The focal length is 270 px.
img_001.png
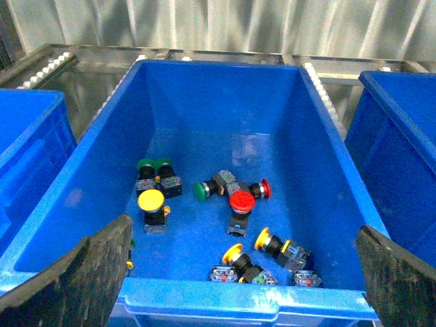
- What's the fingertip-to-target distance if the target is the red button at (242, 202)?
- Around 13.3 inches
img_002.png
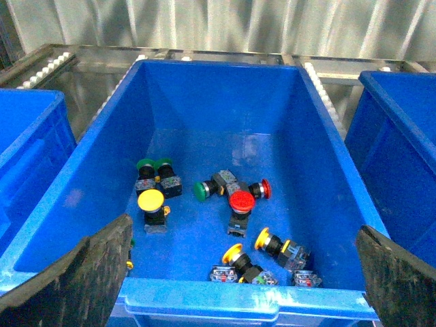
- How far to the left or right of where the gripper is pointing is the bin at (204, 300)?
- Left by 0.7 inches
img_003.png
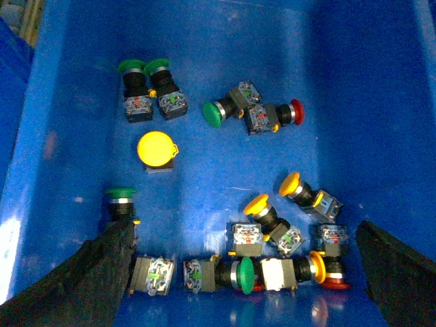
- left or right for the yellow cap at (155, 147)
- Left
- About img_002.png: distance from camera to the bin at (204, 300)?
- Around 8.4 inches
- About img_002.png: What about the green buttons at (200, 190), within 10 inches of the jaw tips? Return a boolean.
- False
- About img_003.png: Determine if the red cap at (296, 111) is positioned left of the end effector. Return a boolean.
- False
